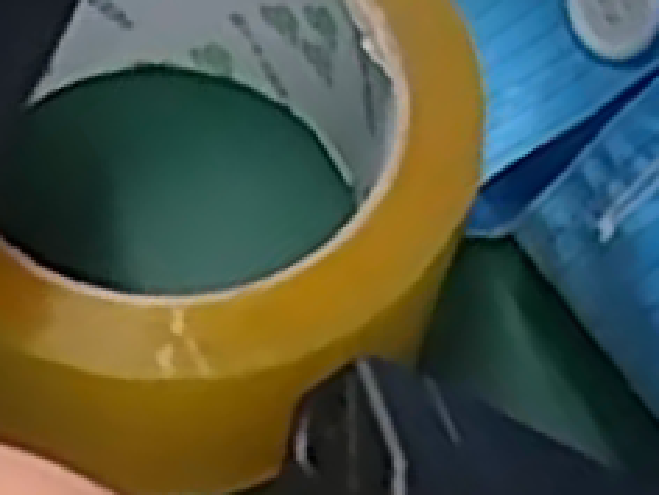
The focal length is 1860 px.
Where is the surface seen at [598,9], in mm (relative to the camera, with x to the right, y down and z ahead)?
(46, -41, 326)

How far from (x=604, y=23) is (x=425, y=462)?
109 millimetres

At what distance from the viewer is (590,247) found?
30.9 centimetres

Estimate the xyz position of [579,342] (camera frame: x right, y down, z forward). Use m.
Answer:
(0.045, 0.017, 0.342)

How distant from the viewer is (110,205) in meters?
0.352

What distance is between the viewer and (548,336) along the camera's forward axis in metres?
0.343

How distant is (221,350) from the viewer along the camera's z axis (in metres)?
0.283

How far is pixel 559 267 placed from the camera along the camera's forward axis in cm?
32.2

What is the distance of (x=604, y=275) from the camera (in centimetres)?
30.6

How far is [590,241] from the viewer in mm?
309

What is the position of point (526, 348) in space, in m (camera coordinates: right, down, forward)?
(0.036, 0.018, 0.343)

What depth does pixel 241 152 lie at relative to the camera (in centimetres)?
35.9

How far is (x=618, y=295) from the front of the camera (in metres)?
0.305
